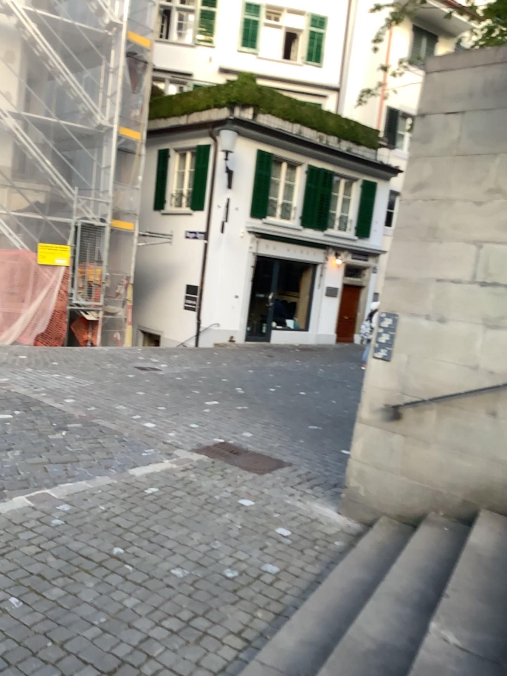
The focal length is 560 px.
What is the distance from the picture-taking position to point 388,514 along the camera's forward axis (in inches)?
163

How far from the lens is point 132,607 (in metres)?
2.83

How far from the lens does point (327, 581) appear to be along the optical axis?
10.5 ft

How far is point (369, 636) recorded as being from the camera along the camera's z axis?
244 cm

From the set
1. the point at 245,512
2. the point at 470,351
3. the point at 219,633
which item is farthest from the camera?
the point at 245,512

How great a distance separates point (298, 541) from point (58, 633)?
5.73 ft

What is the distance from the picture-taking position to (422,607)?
2643mm

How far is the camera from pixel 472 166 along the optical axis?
381 centimetres

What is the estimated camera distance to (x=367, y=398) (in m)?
4.25

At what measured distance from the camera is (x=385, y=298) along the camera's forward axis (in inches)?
165

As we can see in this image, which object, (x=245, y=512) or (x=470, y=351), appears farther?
(x=245, y=512)

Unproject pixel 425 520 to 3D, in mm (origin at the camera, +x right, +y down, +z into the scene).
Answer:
(1202, 1321, 3895)

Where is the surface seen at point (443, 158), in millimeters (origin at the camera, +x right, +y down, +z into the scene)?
(1351, -1217, 3953)

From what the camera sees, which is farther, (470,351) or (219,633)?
(470,351)

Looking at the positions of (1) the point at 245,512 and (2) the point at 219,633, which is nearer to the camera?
(2) the point at 219,633

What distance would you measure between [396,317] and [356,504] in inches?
57.8

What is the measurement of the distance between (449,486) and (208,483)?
6.55 feet

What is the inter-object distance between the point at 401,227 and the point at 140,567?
2.93 m

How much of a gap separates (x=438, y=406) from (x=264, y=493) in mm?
1650

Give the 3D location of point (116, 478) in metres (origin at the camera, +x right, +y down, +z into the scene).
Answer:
(-1.15, 1.25, 4.73)

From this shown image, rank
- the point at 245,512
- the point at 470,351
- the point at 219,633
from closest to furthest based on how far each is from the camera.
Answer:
1. the point at 219,633
2. the point at 470,351
3. the point at 245,512

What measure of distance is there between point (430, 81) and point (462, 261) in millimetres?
1322

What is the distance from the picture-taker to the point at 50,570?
312 cm
